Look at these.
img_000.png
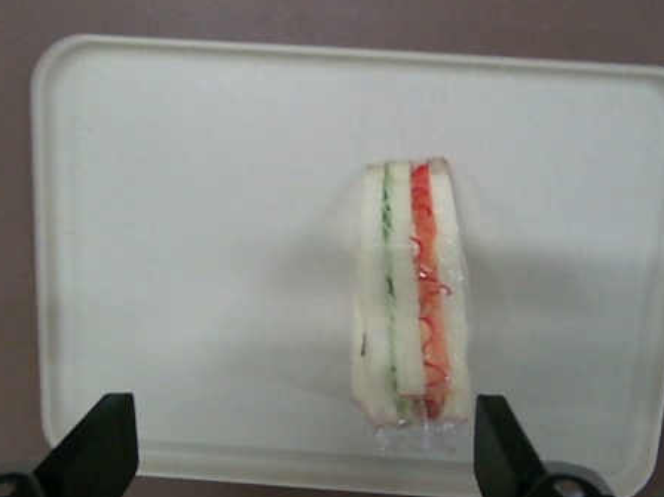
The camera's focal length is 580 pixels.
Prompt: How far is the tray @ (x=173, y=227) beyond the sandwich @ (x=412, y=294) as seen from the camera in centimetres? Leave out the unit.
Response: 6.1

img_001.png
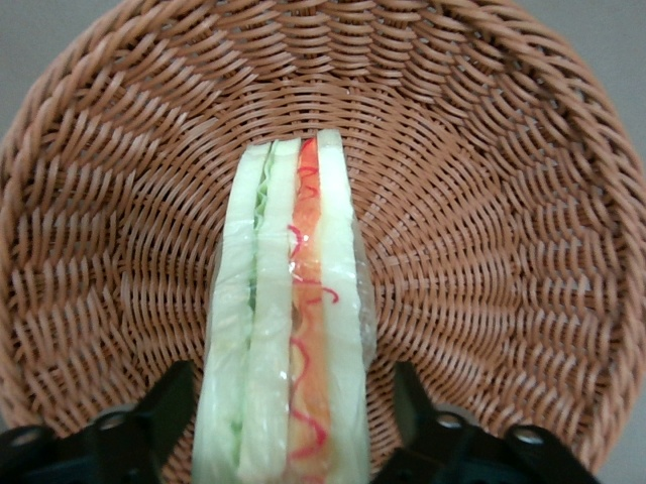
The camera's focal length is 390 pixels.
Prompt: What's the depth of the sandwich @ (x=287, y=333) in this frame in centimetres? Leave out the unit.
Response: 11.8

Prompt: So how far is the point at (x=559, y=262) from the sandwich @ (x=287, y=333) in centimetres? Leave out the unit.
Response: 14.8

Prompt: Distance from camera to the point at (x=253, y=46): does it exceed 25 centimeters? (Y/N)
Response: N

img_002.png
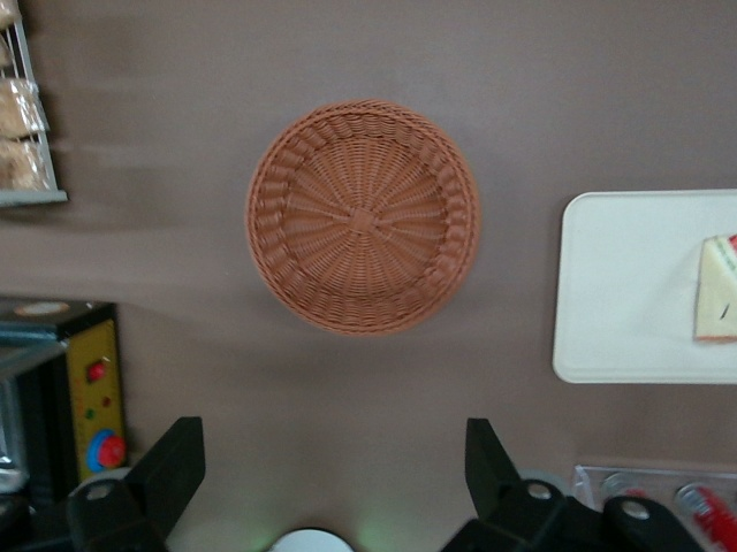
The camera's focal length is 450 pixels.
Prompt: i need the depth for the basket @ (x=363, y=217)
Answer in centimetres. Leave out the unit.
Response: 59.8

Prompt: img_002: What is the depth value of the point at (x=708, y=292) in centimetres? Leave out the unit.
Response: 59.5

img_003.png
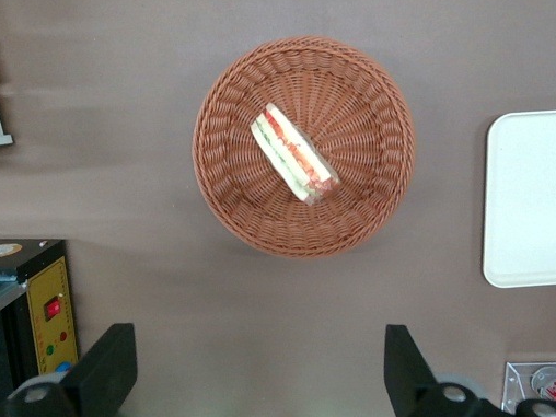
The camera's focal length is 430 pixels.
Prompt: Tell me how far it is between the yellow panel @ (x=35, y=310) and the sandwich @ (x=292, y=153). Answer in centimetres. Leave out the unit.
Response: 40.3

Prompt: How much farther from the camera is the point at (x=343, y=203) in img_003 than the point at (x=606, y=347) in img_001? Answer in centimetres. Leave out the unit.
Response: 43.6

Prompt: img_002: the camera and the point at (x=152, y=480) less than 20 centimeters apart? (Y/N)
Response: Y

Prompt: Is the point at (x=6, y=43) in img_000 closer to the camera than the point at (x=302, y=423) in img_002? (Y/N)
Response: Y

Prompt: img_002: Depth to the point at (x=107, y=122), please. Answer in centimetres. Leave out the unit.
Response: 60.2

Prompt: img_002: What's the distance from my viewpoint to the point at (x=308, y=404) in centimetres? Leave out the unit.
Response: 67.0

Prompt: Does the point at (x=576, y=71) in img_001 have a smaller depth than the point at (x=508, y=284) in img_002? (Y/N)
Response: Y

